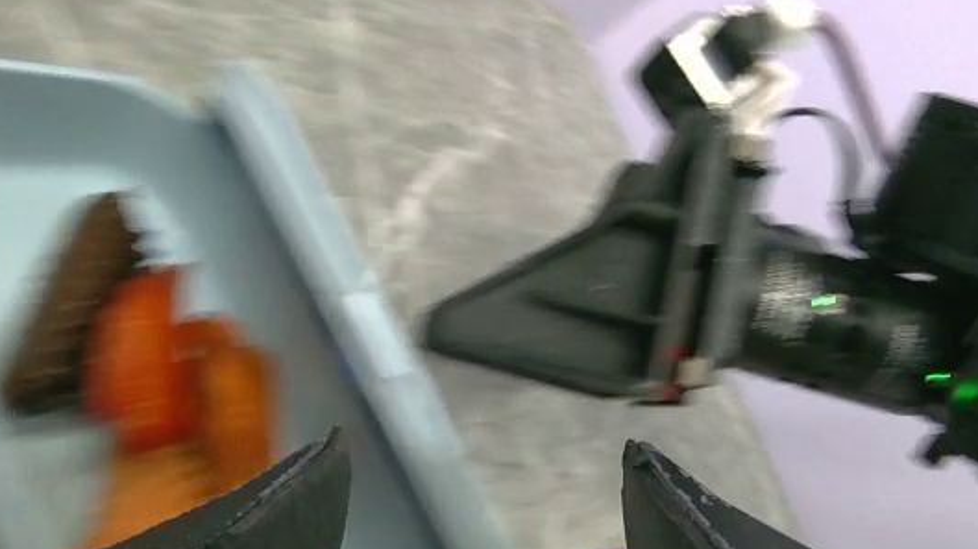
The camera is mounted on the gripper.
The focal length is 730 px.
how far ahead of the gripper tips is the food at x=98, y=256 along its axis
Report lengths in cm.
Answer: 6.0
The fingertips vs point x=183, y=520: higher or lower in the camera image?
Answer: higher
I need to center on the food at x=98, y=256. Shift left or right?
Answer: left
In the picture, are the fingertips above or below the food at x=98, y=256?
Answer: below
